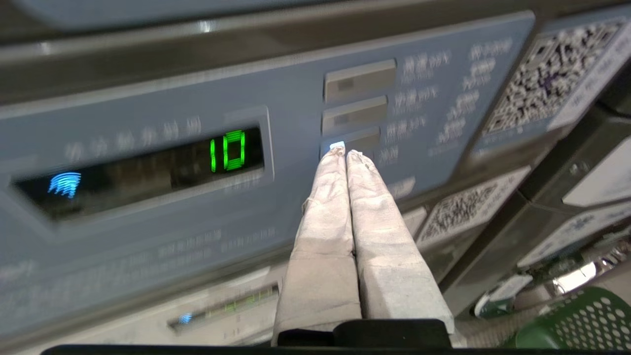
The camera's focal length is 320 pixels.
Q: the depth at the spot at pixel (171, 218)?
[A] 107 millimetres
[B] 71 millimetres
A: [A]
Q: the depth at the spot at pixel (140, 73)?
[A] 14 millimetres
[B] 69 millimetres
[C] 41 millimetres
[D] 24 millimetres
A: [B]
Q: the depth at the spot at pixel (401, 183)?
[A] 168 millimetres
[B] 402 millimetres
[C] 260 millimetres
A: [A]
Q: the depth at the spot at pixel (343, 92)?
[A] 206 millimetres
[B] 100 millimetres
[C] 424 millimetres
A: [B]
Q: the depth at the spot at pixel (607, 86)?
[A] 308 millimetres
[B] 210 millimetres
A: [B]
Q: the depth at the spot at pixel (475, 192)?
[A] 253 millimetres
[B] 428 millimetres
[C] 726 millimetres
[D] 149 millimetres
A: [A]
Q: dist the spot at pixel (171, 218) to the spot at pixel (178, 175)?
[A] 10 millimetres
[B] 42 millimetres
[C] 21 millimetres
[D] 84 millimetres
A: [C]
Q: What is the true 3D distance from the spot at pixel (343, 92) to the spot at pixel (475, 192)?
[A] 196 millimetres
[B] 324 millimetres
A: [A]
